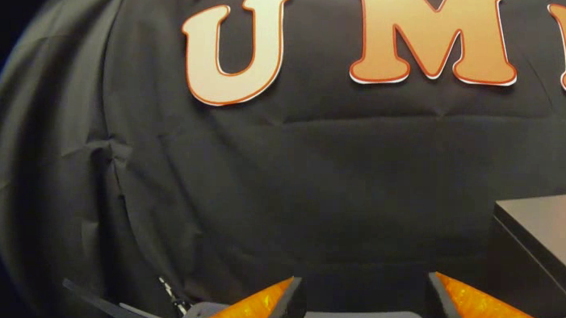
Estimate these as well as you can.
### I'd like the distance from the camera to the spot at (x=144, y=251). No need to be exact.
Around 73cm.

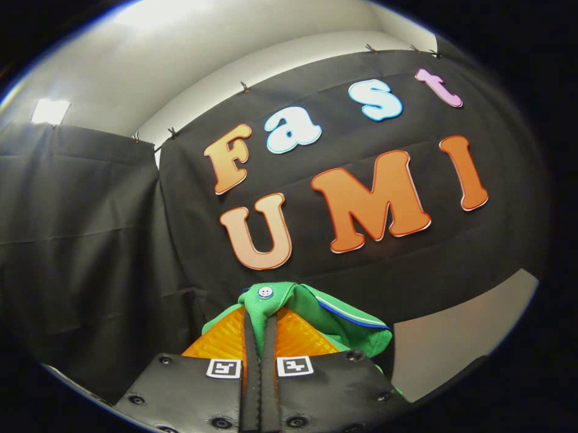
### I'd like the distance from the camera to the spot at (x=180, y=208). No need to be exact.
Around 98cm.

